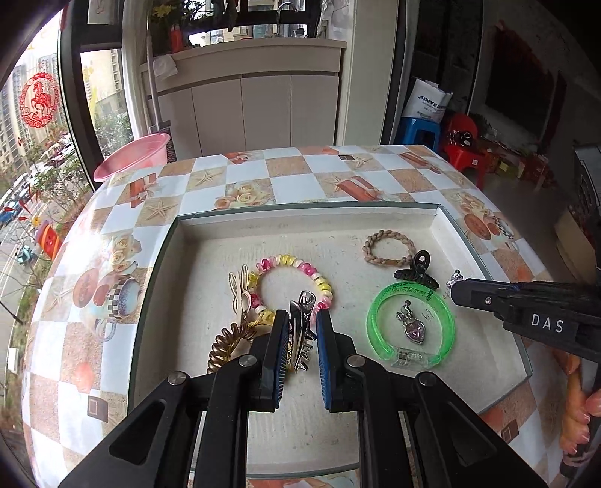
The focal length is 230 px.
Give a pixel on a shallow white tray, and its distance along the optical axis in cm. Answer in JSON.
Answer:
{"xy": [308, 210], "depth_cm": 22.0}

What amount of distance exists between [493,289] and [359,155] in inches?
13.00

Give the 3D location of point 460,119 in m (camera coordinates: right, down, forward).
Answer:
(1.276, -1.114, 1.311)

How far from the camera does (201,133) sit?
116.9cm

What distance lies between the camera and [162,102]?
92.6 cm

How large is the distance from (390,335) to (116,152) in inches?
49.96

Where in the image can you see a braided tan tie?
(389, 248)

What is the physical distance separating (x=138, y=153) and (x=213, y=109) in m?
0.510

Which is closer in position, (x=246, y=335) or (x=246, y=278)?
(x=246, y=335)

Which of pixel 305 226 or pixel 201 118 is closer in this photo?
pixel 305 226

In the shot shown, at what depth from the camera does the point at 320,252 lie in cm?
21.8

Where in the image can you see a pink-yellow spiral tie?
(297,278)

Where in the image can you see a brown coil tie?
[225, 345]

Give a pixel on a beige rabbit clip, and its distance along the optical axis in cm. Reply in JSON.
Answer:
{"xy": [240, 289], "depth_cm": 17.9}

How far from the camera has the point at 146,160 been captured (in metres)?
0.668

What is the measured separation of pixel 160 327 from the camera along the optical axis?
14.8 centimetres

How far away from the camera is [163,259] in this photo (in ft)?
0.567

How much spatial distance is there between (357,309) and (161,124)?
140.0 centimetres

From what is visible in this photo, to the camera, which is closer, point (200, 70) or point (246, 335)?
point (246, 335)

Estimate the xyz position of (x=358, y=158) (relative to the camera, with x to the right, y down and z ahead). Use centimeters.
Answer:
(9.6, -17.1, 37.2)

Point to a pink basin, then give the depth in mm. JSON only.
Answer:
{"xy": [132, 156], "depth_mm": 827}

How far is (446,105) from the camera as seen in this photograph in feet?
3.628

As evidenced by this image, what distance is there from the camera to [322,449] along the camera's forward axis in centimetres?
10.9
